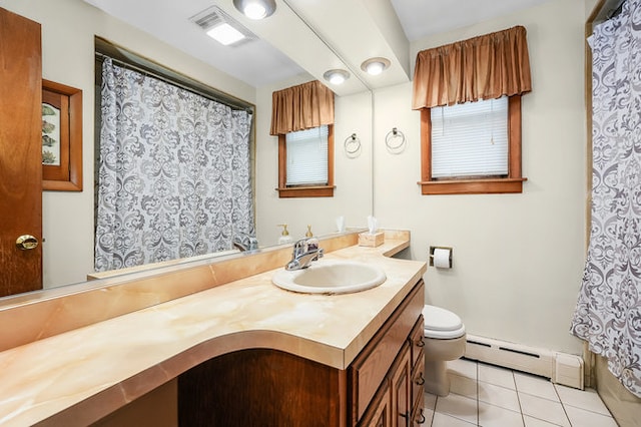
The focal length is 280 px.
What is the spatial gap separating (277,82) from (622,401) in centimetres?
233

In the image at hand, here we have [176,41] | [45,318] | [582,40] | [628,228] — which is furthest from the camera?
[582,40]

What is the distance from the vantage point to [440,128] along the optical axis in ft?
7.02

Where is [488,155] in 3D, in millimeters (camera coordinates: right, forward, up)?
(1175, 1991, 403)

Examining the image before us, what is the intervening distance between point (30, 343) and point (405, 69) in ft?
7.84

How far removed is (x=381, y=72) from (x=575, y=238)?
1.68 meters

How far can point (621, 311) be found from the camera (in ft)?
4.51

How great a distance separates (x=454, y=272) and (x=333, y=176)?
119 centimetres

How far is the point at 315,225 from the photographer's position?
5.57 ft

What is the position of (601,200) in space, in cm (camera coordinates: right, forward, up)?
(151, 153, 7)

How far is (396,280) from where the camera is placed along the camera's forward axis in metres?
1.16

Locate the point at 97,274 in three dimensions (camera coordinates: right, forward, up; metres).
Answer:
(-0.59, 0.75, -0.16)

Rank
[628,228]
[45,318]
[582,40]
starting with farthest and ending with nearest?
[582,40] > [628,228] > [45,318]

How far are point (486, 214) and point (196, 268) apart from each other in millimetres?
1903

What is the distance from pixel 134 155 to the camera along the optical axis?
777 mm

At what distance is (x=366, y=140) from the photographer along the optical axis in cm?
219

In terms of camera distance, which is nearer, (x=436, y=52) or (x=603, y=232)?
(x=603, y=232)

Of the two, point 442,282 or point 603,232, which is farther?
point 442,282

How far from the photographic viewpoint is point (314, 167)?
1643 mm

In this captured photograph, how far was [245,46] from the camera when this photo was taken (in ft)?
3.79

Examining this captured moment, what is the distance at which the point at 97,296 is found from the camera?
75cm

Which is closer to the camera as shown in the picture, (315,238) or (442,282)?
(315,238)

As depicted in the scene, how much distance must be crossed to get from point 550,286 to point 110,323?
2.34m
